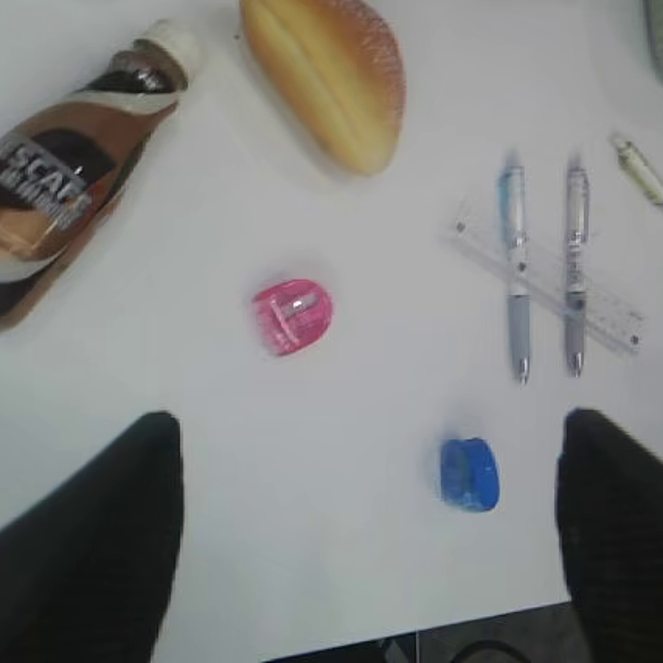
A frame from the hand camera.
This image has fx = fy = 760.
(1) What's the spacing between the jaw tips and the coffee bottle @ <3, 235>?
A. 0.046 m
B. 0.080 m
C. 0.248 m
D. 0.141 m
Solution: C
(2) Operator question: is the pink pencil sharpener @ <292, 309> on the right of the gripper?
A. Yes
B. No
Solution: B
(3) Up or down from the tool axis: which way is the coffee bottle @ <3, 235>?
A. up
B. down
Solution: B
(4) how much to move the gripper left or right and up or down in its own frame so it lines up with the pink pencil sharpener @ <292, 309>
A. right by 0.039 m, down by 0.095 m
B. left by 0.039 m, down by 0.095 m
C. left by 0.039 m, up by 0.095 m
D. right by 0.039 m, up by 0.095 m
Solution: B
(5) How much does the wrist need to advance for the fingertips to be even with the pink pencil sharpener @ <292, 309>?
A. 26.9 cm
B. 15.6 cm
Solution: A
